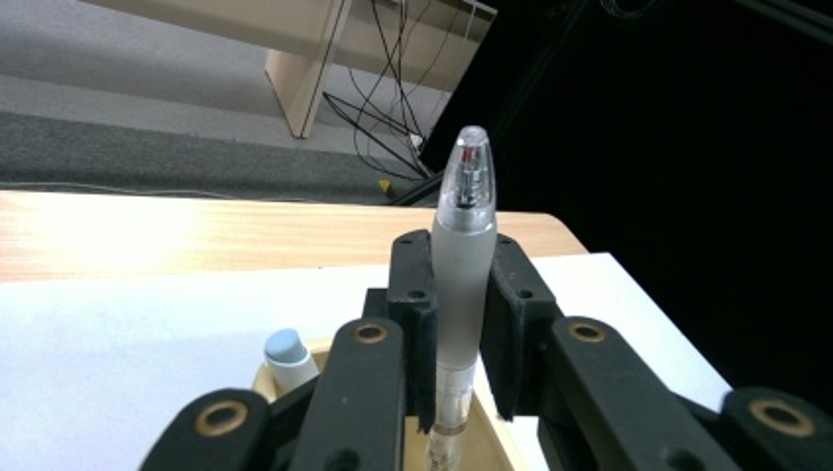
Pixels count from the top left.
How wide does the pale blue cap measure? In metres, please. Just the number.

0.011

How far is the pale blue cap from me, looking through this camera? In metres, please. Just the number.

0.129

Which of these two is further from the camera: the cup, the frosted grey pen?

cup

